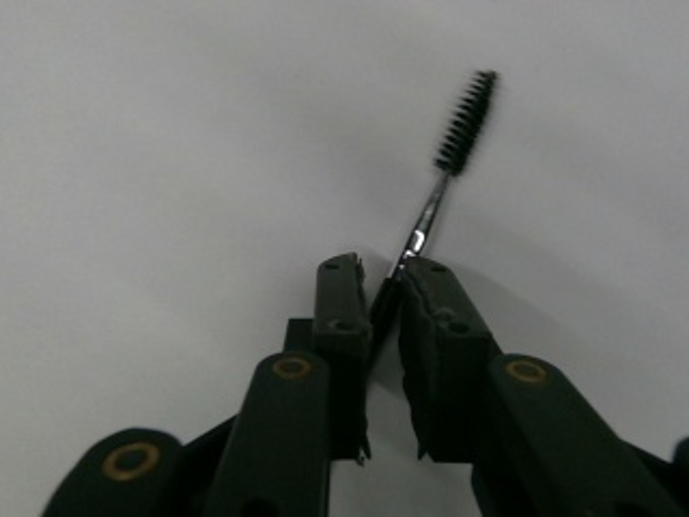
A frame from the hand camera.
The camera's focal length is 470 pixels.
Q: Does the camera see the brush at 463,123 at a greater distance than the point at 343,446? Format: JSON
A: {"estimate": true}
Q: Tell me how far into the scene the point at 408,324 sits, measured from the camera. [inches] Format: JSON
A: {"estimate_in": 3.3}
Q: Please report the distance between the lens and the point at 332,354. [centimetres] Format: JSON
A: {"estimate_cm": 7.1}
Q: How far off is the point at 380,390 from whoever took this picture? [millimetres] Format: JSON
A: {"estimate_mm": 109}
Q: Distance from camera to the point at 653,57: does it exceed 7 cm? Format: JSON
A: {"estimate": true}
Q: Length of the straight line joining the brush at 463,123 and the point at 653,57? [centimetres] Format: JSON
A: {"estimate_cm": 5.2}
